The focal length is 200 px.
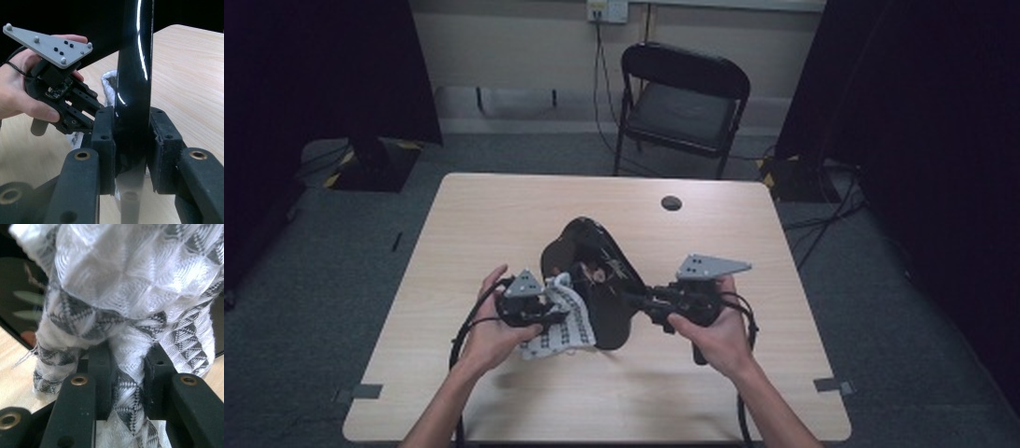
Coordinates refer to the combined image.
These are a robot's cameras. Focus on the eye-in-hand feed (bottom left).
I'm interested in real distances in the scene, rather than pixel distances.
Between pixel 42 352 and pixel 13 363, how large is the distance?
67mm

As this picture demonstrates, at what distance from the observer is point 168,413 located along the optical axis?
0.08 metres

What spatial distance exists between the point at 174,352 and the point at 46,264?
3.03 inches

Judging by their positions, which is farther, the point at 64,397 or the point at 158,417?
the point at 158,417

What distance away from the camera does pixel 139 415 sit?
8.1 cm

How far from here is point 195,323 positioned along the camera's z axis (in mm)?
106

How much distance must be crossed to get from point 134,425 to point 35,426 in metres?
0.04

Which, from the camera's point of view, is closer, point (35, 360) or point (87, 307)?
point (87, 307)

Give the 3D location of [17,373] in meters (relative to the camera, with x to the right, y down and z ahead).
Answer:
(-0.067, 0.027, 0.140)

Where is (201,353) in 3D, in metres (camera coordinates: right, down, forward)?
(0.051, 0.010, 0.120)

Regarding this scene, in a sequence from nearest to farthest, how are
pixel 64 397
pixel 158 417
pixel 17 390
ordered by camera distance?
pixel 64 397, pixel 158 417, pixel 17 390

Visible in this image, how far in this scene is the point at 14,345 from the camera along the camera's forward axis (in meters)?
0.15

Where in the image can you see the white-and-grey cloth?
[128, 294]

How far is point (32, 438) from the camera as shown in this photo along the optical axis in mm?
57

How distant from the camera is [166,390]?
0.08 metres

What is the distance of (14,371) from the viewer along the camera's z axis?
0.462 ft

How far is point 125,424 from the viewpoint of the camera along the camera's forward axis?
0.08 m
